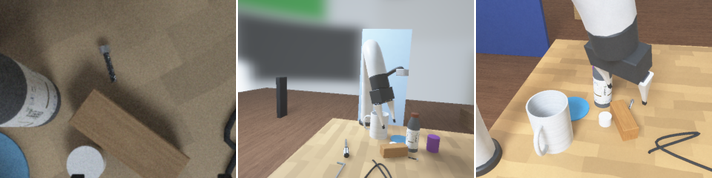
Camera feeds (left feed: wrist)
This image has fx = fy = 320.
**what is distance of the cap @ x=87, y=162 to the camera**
27.8 centimeters

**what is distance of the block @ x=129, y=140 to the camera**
26.2 centimeters

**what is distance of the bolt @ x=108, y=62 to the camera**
30.3 centimeters

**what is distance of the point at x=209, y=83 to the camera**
30.2 centimeters

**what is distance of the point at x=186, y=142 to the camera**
29.7 centimeters

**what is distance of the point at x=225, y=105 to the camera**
29.9 centimeters

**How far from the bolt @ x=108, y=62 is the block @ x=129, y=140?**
8.0 centimeters

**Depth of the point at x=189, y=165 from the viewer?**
29.4 centimeters

